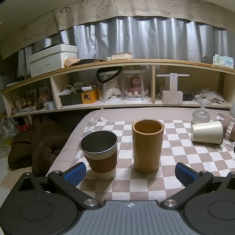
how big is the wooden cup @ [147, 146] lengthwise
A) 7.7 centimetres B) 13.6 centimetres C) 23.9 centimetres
B
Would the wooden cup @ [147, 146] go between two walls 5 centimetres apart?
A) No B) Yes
A
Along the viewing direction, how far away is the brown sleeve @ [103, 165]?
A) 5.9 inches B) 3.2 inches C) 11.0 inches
C
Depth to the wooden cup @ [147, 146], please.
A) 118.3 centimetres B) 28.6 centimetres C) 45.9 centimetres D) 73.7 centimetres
B
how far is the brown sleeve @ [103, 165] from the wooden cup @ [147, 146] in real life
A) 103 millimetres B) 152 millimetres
A
